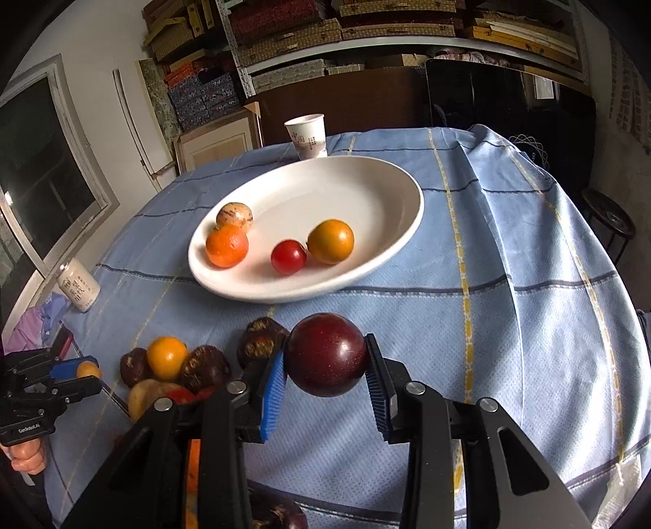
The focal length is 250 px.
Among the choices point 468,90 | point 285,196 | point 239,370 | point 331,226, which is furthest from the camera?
point 468,90

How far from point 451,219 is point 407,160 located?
176mm

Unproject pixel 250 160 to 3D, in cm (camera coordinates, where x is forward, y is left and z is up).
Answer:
(52.7, 18.2, 27.7)

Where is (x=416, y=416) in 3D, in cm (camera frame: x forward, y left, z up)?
(6.8, -2.8, -4.5)

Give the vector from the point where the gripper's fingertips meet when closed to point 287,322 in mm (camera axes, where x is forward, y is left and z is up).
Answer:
(68, 34, 0)

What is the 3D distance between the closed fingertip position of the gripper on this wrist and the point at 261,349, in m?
0.057

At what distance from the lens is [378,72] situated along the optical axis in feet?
2.783

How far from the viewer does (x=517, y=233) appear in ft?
0.670

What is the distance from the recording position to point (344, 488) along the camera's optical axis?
0.106 metres

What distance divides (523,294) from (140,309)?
40.9 cm

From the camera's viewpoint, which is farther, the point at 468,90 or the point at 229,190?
the point at 468,90

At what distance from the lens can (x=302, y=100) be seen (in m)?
1.027

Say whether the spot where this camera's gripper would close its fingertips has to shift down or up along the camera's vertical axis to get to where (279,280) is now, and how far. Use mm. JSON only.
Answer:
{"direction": "up", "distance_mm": 33}

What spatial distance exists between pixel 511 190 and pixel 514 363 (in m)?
0.251

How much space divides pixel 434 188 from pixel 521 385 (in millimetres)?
257

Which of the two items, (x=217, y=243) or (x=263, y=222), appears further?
(x=263, y=222)

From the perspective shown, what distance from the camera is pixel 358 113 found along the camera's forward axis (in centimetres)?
102.1

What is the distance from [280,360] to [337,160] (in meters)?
0.304

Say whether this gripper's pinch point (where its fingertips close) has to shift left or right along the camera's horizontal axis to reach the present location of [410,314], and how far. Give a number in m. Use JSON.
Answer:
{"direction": "right", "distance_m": 0.061}

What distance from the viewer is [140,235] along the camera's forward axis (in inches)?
16.05

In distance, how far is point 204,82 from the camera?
104.3cm

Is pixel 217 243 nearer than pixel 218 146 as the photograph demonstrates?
Yes

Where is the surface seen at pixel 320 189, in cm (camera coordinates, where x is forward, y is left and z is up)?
(32.7, 1.0, 12.0)

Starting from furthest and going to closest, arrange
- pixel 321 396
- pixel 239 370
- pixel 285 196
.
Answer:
pixel 285 196, pixel 239 370, pixel 321 396

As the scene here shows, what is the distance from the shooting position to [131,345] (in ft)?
0.699

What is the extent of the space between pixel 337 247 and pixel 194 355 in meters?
0.141

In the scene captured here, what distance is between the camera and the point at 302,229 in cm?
27.4
